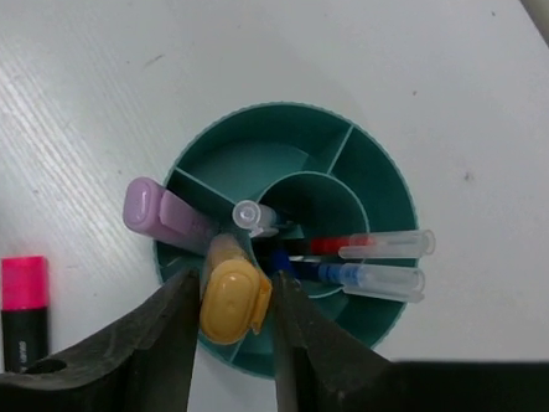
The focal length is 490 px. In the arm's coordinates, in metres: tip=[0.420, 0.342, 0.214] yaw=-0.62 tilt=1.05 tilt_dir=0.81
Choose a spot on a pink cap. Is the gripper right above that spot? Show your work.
Pink cap: at (25, 274)
Going straight down, the gripper lands at: (233, 278)
Error right in the image: about -0.097 m
Error up in the image: about 0.007 m
Image right, in the arm's axes = (cos(yaw), sin(yaw)) = (cos(-0.62), sin(-0.62)) = (0.814, -0.581)
Image up, in the arm's axes = (-sin(yaw), cos(yaw)) = (0.581, 0.814)
Move = error right * image right + error up * image up = -0.097 * (0.814, -0.581) + 0.007 * (0.581, 0.814) = (-0.075, 0.062) m
Target = tip + move = (0.420, 0.342) + (-0.075, 0.062) = (0.345, 0.404) m
Distance to move = sqrt((-0.075)^2 + 0.062^2) = 0.097 m
Lined up (within 0.02 m)? 0.097 >= 0.02, so no
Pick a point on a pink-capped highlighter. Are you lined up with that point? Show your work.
Pink-capped highlighter: at (158, 214)
Going straight down, the gripper lands at: (233, 278)
Error right in the image: about -0.022 m
Error up in the image: about 0.027 m
Image right, in the arm's axes = (cos(yaw), sin(yaw)) = (cos(-0.62), sin(-0.62)) = (0.814, -0.581)
Image up, in the arm's axes = (-sin(yaw), cos(yaw)) = (0.581, 0.814)
Move = error right * image right + error up * image up = -0.022 * (0.814, -0.581) + 0.027 * (0.581, 0.814) = (-0.002, 0.035) m
Target = tip + move = (0.420, 0.342) + (-0.002, 0.035) = (0.418, 0.377) m
Distance to move = sqrt((-0.002)^2 + 0.035^2) = 0.035 m
Lined up (within 0.02 m)? 0.035 >= 0.02, so no
